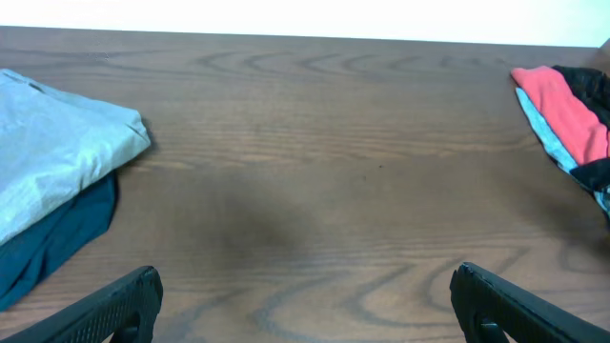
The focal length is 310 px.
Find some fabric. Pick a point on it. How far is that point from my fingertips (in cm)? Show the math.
Where the fingertips would meet: pixel (304, 281), depth ≈ 9.5 cm
Fabric: pixel (41, 248), depth ≈ 33.6 cm
Ahead = object depth - fingertip depth = 33.6 - 9.5 = 24.1 cm
Right of the fingertips ≈ -29.1 cm
Down from the fingertips ≈ 5.0 cm
Distance = √(ahead² + right² + down²) = √(24.1² + (-29.1)² + 5.0²) = 38.1 cm
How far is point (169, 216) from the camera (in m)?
0.405
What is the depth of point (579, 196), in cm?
53.1
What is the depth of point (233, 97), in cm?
54.7
